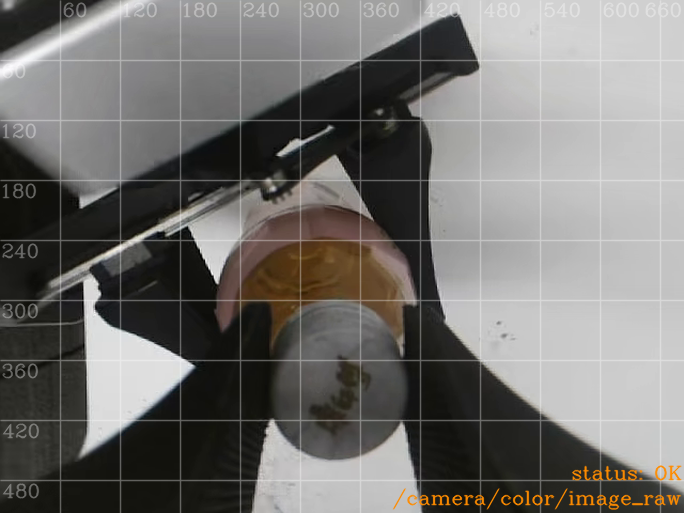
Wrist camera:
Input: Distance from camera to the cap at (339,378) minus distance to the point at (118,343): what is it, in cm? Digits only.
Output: -21.2
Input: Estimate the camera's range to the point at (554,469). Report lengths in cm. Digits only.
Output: 6.2
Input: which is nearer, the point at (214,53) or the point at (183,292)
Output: point at (214,53)
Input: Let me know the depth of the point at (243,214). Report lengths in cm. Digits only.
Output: 31.3
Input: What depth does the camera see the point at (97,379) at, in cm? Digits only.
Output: 31.9
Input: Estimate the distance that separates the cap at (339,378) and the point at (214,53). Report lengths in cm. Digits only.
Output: 6.5
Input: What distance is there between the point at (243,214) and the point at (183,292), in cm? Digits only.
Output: 16.1
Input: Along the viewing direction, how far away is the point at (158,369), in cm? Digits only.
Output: 32.2
